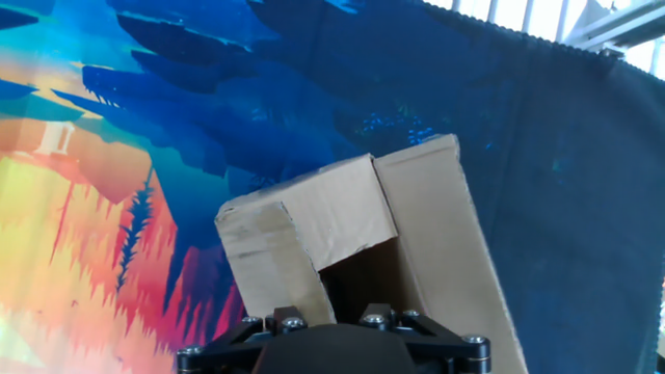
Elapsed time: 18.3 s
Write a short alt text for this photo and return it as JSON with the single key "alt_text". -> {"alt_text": "An open cardboard box on a colourful printed cloth, seen from above a robot gripper"}
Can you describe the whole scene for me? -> A brown cardboard box with its flaps partly open sits on a cloth printed in dark blue, teal, pink, orange and yellow. Part of a black gripper with metal screws shows at the bottom edge. Bright light and some pale bars or rails can be seen in the top right corner.
When you look at this photo, can you tell me which of the two, pixel (x=230, y=295) or the box at (x=343, y=212), is positioned farther away from the camera that took it? -> Of the two, pixel (x=230, y=295) and the box at (x=343, y=212), the farther is pixel (x=230, y=295).
Depth of pixel (x=290, y=193) from the viewer? -> The range from the camera to pixel (x=290, y=193) is 28.8 centimetres.
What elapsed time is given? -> The elapsed time is 18.3 s.
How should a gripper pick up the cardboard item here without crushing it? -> Pinch one flap edge gently
